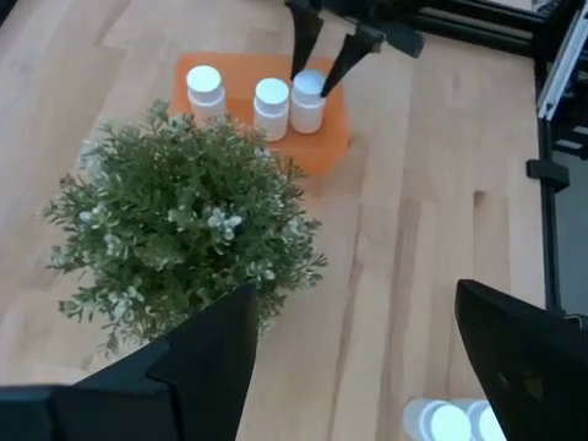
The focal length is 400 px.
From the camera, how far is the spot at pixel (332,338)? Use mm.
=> About 408 millimetres.
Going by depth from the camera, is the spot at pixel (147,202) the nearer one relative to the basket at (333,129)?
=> Yes.
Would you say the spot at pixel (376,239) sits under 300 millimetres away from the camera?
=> No.
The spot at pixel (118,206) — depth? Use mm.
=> About 230 millimetres.
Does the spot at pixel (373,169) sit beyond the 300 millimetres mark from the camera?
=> Yes.
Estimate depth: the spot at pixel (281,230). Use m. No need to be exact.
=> About 0.25 metres.
